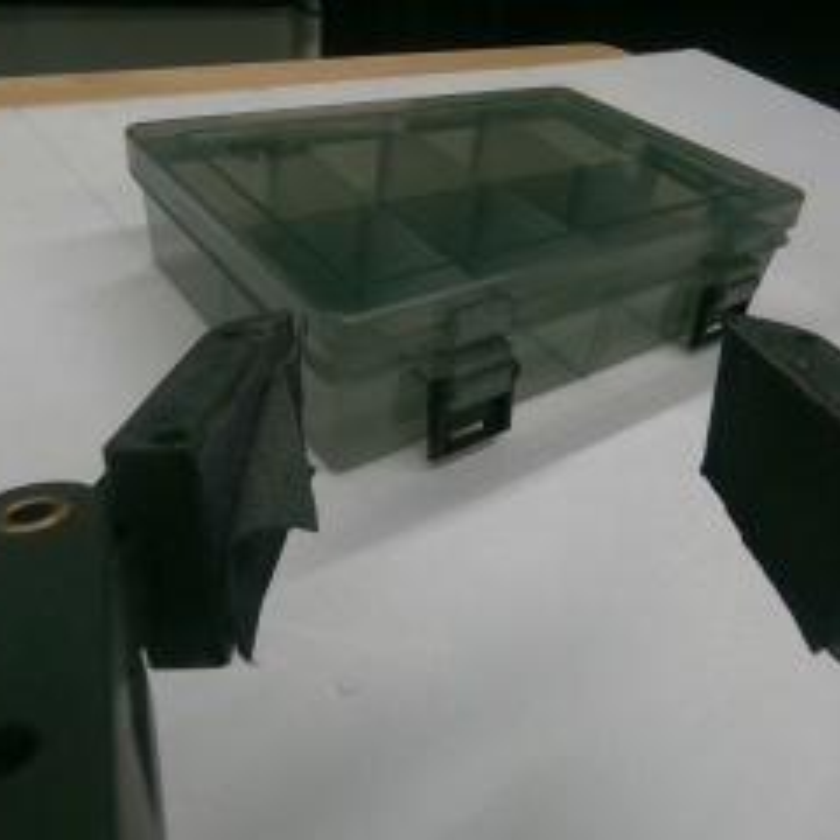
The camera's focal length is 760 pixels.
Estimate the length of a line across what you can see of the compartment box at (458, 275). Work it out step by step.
Physical size: about 20.6 cm
Edges: (189, 299), (779, 247)
Size in pixels = sqrt((779 - 189)^2 + (299 - 247)^2) = 592 px
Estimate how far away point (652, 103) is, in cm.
51.8
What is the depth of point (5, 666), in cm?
5.5
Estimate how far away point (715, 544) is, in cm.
20.5
